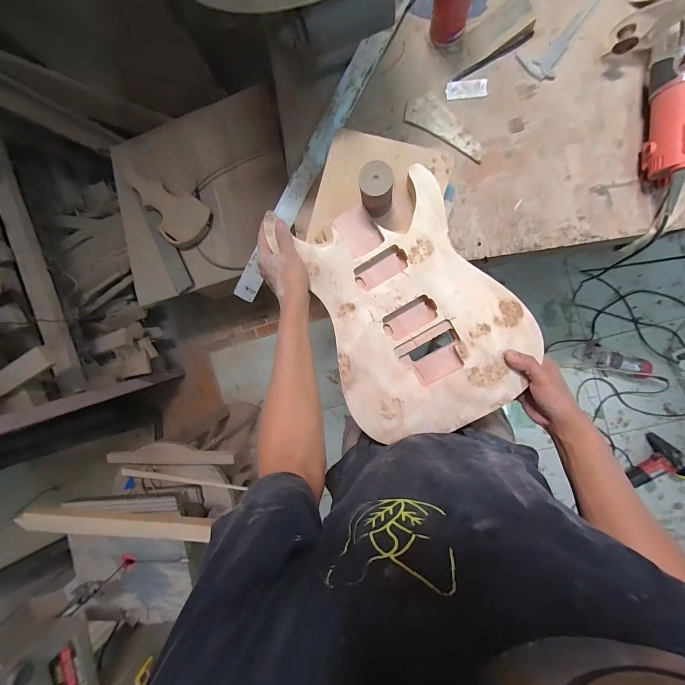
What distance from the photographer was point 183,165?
3.515ft

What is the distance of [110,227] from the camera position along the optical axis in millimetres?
1255

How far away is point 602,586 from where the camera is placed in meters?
0.191

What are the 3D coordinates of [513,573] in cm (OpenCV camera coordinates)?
(11.1, 14.9, 20.0)

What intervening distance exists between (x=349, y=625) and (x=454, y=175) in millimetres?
680

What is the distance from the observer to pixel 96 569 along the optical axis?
2.406 ft

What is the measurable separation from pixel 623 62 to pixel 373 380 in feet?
2.357

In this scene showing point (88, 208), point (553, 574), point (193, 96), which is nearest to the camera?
point (553, 574)

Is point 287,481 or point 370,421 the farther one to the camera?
point 370,421

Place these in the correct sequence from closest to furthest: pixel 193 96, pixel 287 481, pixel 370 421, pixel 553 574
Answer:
pixel 553 574 → pixel 287 481 → pixel 370 421 → pixel 193 96

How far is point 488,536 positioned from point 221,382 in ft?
4.705

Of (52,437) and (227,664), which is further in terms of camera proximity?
(52,437)

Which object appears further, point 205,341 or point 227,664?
point 205,341

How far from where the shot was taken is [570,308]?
1.249 meters

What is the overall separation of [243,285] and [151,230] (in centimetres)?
66.5

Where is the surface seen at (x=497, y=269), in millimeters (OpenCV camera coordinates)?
(596, -279, 1190)

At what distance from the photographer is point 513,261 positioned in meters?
1.172

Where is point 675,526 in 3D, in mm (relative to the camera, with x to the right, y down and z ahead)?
(1376, 762, 1280)

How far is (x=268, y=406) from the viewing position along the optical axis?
0.401 meters

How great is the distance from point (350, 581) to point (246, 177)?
116.6 centimetres

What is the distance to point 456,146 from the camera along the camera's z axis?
59.6cm

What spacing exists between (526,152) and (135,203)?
1.217 metres

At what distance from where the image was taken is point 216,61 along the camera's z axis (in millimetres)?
1029
